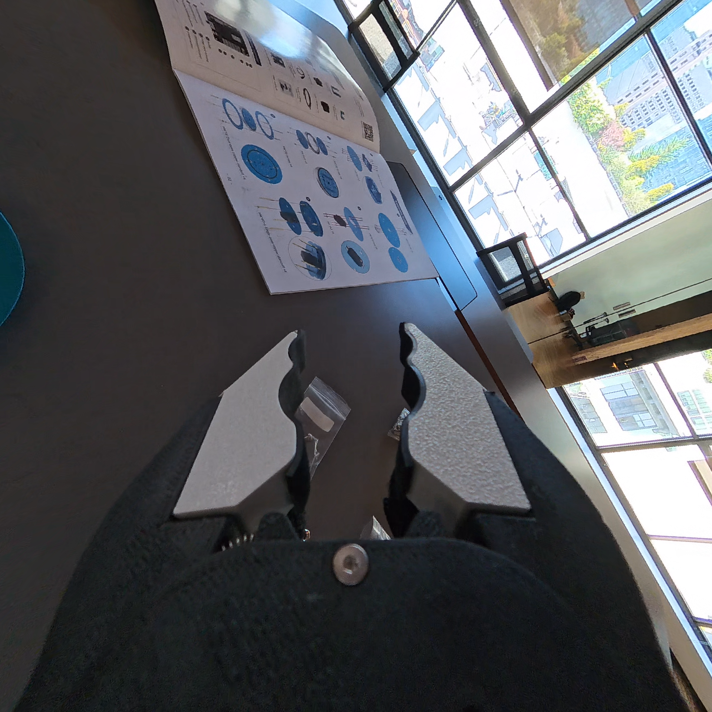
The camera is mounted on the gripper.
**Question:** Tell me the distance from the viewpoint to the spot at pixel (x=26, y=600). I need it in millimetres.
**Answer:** 112 mm

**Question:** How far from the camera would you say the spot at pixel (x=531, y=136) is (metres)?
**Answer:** 2.661 m

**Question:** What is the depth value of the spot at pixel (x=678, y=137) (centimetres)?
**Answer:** 221.0 cm

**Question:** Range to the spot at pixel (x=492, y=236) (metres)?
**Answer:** 3.155 m

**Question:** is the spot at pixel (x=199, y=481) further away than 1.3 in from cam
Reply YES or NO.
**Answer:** YES

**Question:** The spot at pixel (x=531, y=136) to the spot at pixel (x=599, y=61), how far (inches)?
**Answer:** 21.9 in

